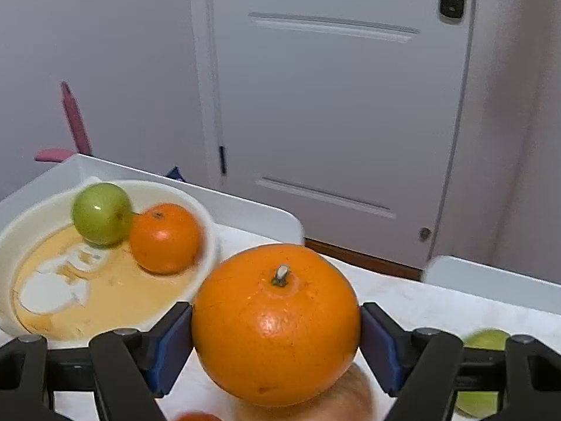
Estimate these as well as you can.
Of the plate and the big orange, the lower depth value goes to the big orange.
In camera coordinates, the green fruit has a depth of 8 inches.
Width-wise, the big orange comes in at 2 inches.
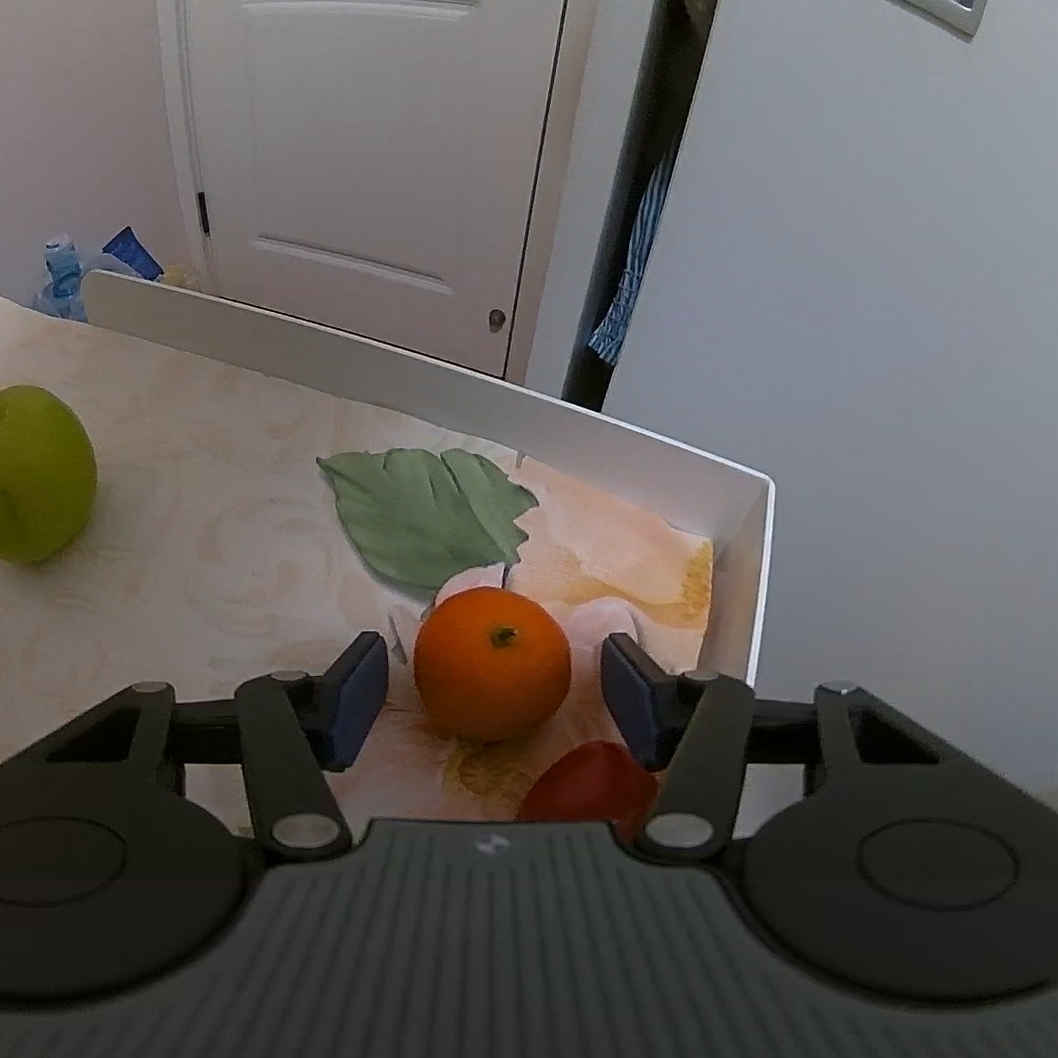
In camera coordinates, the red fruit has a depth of 5 inches.
